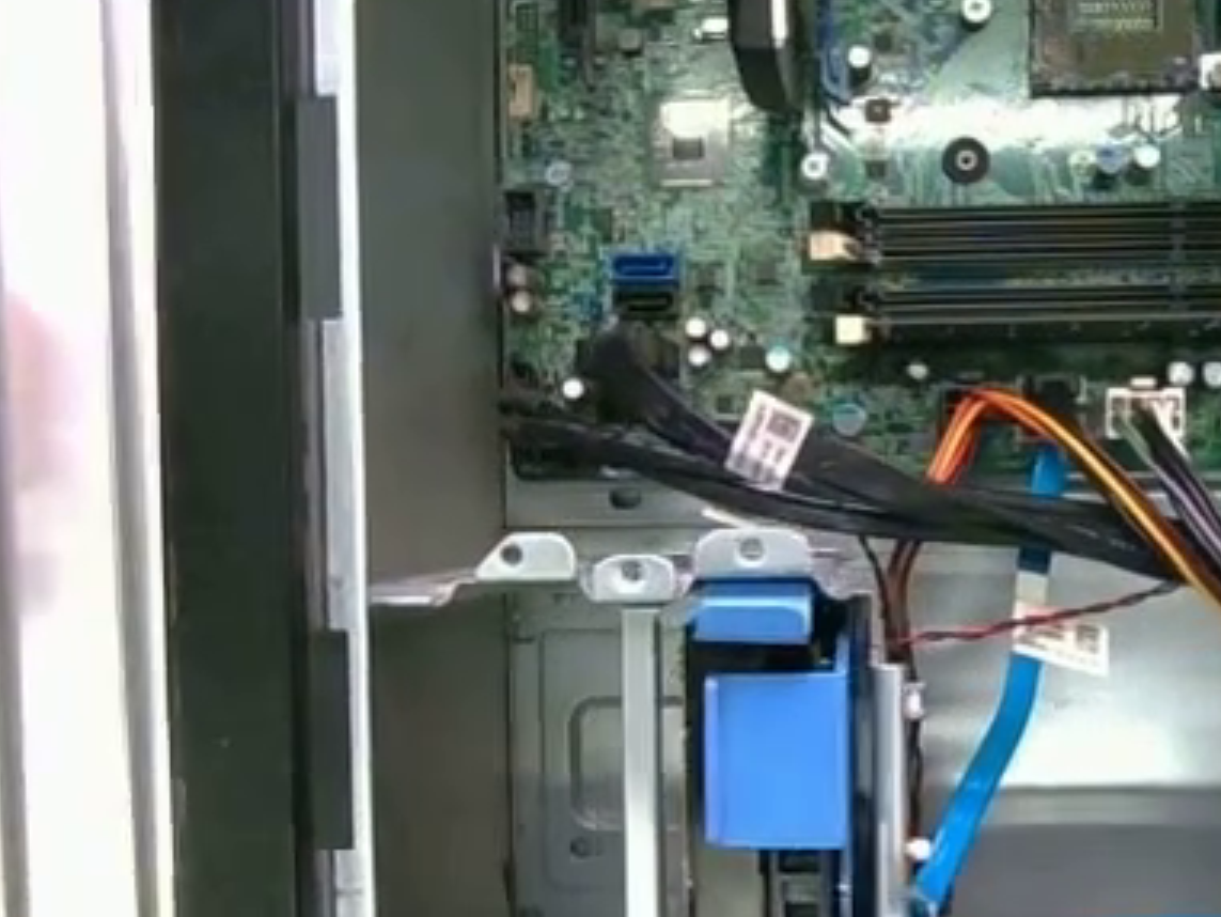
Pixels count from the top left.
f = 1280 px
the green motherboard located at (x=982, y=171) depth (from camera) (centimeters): 32.5
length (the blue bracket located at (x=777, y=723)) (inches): 1.6
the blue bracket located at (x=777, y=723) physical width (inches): 0.9
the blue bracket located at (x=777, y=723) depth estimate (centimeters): 19.0
